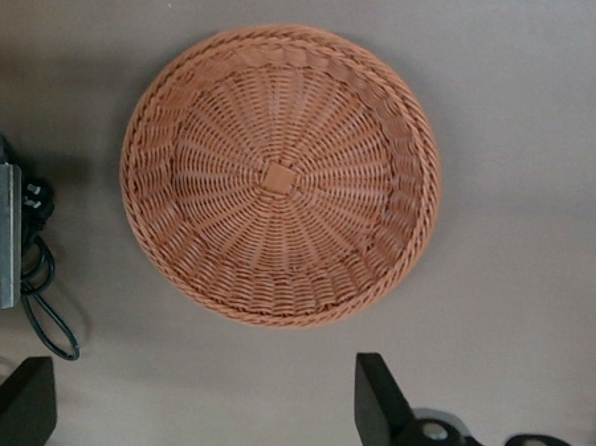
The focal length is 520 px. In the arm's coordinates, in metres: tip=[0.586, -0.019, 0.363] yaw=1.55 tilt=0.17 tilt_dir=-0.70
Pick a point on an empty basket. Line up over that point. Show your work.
Empty basket: pixel (281, 176)
Spot straight below the gripper: (297, 136)
Gap right in the picture ≈ -0.016 m
Gap up in the picture ≈ -0.039 m
Picture right, in the arm's axes = (cos(yaw), sin(yaw)) = (cos(1.55), sin(1.55)) = (0.021, 1.000)
Picture up, in the arm's axes = (-sin(yaw), cos(yaw)) = (-1.000, 0.021)
Move = gap right × picture right + gap up × picture up = -0.016 × (0.021, 1.000) + (-0.039) × (-1.000, 0.021) = (0.039, -0.017) m
Target = tip + move = (0.586, -0.019) + (0.039, -0.017) = (0.625, -0.036) m
Length of the move = √(0.039² + (-0.017)²) = 0.043 m
Already lined up (within 0.02 m)? 0.043 ≥ 0.02, so no
